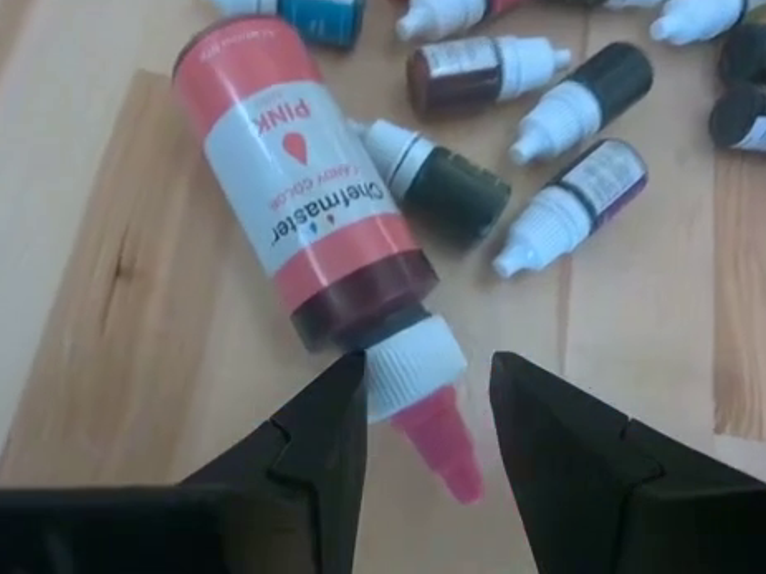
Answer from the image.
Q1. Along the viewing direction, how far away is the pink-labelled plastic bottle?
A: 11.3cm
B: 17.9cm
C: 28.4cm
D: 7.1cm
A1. A

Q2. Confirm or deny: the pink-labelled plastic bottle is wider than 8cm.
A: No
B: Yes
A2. A

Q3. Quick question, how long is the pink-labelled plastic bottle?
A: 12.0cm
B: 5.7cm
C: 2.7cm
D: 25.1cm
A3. A

